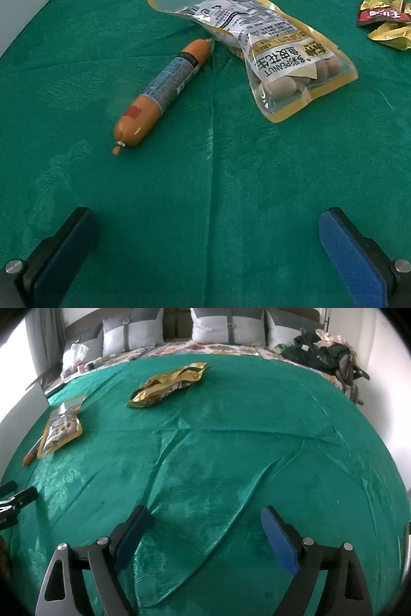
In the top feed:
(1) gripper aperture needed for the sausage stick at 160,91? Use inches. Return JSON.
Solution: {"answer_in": 0.6}
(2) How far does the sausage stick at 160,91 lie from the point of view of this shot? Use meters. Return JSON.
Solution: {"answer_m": 0.139}
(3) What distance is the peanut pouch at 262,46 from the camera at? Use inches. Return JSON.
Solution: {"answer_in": 5.9}
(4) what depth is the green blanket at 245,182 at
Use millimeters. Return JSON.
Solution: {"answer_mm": 123}
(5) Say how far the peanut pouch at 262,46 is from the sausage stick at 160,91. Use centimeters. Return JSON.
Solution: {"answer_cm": 6.7}
